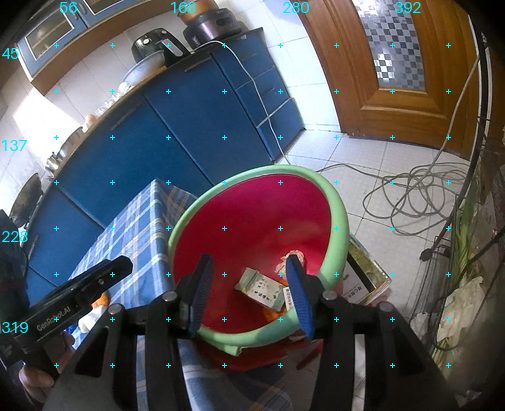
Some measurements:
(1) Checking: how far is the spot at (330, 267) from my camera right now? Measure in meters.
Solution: 0.141 m
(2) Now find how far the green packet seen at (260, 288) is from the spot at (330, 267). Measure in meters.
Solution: 0.251 m
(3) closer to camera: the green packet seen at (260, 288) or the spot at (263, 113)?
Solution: the green packet seen at (260, 288)
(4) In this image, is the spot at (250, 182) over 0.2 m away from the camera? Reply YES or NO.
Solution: YES
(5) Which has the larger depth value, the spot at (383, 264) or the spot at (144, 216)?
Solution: the spot at (383, 264)
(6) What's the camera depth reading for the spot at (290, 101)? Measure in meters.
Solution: 1.086 m
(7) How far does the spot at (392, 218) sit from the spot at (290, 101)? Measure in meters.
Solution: 0.916 m
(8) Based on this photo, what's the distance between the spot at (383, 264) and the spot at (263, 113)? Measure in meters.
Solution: 0.934 m
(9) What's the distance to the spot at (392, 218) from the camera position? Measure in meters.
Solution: 0.618 m
